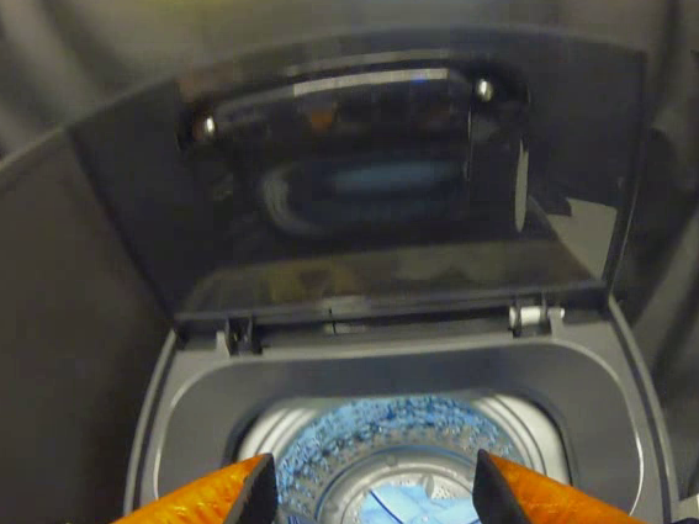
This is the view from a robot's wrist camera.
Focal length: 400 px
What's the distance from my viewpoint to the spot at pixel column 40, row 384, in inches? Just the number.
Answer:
7.6
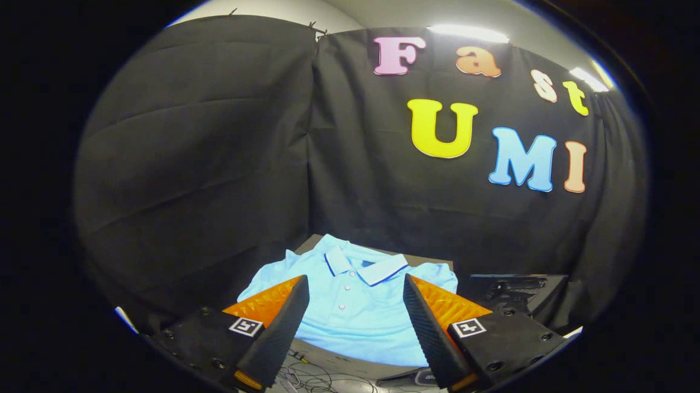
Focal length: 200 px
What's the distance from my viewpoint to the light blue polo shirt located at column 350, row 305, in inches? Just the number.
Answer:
11.3
